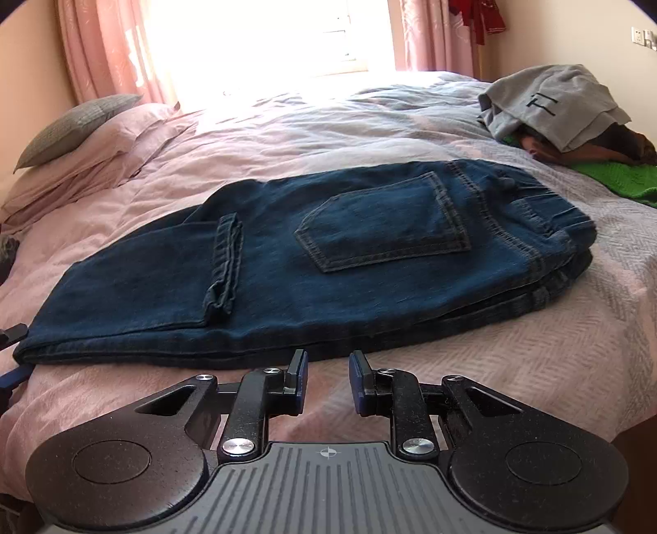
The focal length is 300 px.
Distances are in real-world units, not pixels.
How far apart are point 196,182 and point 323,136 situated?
10.52 inches

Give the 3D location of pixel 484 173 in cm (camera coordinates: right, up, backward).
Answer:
(15.3, 11.0, -26.0)

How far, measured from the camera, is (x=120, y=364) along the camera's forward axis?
19.9 centimetres

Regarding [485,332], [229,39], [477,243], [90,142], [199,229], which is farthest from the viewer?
[229,39]

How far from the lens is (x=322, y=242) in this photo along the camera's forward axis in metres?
0.250

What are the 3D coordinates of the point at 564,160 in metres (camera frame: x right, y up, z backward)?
(0.362, 0.190, -0.339)

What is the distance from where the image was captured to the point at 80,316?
247mm

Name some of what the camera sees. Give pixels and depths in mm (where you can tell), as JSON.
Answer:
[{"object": "grey garment", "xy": [550, 107], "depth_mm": 342}, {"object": "pink bedspread", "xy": [492, 362], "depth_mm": 158}, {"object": "grey cushion", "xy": [69, 123]}]

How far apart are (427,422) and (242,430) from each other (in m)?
0.043

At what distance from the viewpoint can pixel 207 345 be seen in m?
0.193

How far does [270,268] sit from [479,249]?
0.165 meters

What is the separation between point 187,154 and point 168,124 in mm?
419

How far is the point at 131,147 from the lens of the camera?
0.650m

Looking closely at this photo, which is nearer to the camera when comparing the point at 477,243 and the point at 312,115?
the point at 477,243

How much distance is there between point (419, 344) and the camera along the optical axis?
184 mm

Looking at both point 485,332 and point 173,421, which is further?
point 485,332

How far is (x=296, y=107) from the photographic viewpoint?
2.792 ft

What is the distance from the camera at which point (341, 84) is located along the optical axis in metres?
1.064
